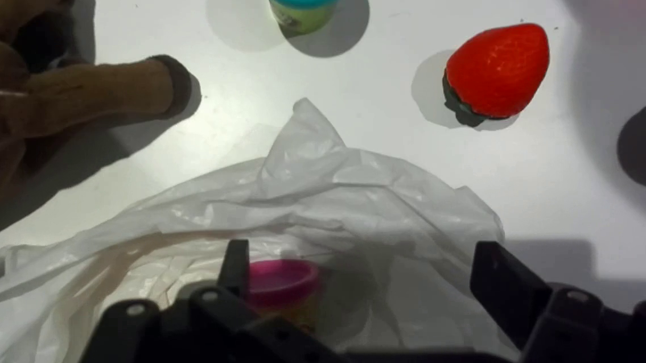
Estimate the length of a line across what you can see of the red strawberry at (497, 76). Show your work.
Real span ≈ 4.5 cm
Edge pixels: (487, 29), (507, 118)
Apparent span = √((507 - 487)² + (118 - 29)²) = 91 px
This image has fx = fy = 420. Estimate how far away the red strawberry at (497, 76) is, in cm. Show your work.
Depth = focal length · real span / apparent span = 420 · 4.5 / 91 = 20.8 cm
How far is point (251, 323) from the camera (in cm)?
9.6
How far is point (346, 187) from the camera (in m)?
0.186
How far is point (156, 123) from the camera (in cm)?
24.4
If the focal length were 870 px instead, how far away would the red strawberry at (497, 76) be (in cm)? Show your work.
Depth = focal length · real span / apparent span = 870 · 4.5 / 91 = 43.0 cm
